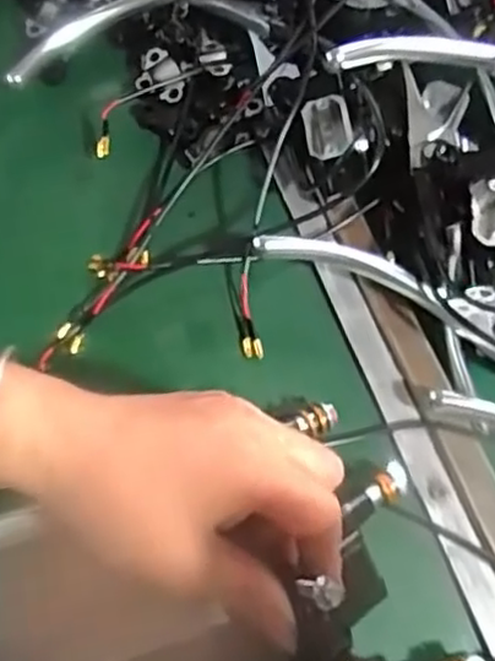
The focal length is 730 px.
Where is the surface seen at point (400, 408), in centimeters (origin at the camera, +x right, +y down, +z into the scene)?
(7.6, 3.7, 41.1)

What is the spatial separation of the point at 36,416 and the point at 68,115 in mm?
253

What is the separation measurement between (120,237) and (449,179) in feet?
0.617

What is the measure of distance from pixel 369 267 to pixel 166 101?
0.169 meters

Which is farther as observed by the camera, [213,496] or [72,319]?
[72,319]

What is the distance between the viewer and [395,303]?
0.423 metres

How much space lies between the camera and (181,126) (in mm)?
457

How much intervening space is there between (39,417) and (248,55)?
301 millimetres

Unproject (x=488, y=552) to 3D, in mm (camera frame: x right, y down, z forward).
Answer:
(106, 96, 383)

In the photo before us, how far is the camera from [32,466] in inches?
11.00

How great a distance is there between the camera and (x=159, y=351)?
0.418m

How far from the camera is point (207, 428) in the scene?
286mm

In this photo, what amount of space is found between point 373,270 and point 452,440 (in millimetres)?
91

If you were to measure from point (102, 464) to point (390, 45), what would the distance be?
272mm

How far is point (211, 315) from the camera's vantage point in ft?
1.394

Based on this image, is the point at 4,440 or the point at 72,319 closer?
the point at 4,440

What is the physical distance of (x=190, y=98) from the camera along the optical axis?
45.5cm

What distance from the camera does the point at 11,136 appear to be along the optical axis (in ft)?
1.500

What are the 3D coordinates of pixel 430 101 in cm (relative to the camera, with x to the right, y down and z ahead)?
(11.6, -14.6, 46.8)

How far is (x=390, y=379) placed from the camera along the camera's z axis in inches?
16.40
